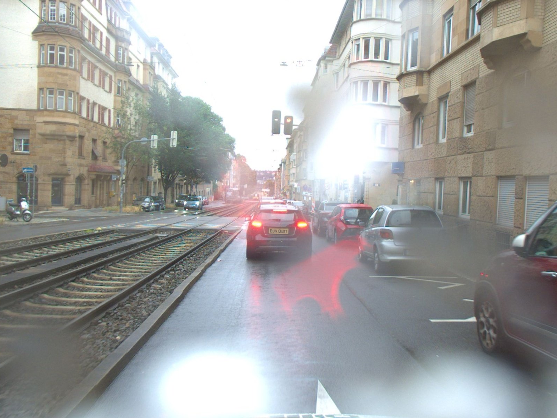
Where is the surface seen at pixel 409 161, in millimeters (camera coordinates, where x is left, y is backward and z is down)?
(-6545, -28008, -2254)

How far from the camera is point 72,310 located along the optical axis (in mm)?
7975

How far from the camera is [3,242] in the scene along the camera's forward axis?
52.5 feet

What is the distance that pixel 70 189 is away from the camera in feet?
152

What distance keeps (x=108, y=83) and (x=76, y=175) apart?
12.6 metres

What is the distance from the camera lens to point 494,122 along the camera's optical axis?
1750 centimetres

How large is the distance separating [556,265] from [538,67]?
11770 millimetres

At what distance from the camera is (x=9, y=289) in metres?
9.18

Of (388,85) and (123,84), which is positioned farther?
(123,84)

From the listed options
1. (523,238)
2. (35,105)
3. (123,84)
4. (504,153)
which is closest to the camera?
(523,238)

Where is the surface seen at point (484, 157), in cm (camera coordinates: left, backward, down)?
(-668, -1818, -157)

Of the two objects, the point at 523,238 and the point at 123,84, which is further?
the point at 123,84

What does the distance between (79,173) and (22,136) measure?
17.4ft

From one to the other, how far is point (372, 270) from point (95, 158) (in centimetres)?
4408

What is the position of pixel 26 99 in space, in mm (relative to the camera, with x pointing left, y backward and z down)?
(19832, -44460, -8247)

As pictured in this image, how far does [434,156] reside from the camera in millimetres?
23622

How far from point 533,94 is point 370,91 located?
30.0 metres

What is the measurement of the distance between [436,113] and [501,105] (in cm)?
667

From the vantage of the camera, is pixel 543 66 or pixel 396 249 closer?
pixel 396 249

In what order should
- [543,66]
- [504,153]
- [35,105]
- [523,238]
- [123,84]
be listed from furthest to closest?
[123,84] → [35,105] → [504,153] → [543,66] → [523,238]

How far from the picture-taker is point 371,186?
4514cm

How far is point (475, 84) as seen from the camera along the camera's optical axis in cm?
1969

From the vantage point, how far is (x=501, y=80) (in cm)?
1701
